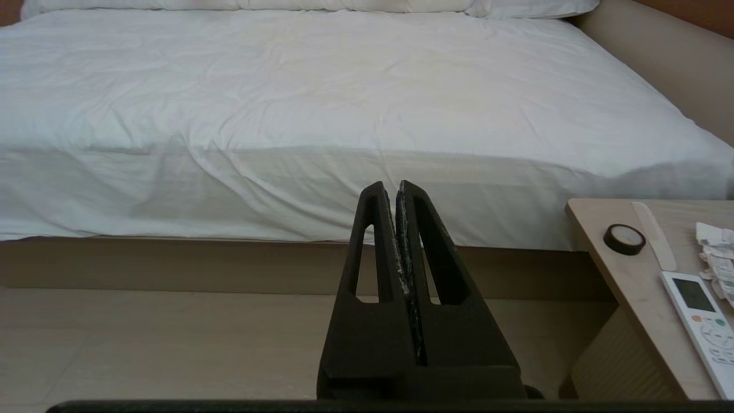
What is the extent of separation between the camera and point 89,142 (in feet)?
2.38

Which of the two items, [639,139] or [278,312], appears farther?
[278,312]

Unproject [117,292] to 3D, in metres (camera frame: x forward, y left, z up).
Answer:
(1.097, 0.741, -0.255)

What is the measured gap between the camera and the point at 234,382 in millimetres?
906

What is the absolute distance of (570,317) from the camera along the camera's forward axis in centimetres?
109.2

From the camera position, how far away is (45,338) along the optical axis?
0.98 meters

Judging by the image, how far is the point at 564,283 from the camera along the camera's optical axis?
1090 mm

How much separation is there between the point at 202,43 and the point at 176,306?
0.78 meters

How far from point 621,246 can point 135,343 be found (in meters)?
1.13

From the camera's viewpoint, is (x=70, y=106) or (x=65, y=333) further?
(x=65, y=333)

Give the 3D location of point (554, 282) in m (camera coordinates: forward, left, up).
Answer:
(1.091, -0.557, -0.225)

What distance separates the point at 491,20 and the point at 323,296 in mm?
1139

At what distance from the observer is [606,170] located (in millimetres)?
694

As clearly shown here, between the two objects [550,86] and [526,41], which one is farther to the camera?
[526,41]

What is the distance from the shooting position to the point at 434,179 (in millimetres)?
718

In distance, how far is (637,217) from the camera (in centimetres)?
65.2

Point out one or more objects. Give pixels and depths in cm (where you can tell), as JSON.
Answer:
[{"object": "counter", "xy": [631, 281], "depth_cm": 54.9}, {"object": "remote", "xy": [697, 318], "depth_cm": 47.9}, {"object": "black ring", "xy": [624, 239]}]

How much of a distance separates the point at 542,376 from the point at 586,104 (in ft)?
2.25
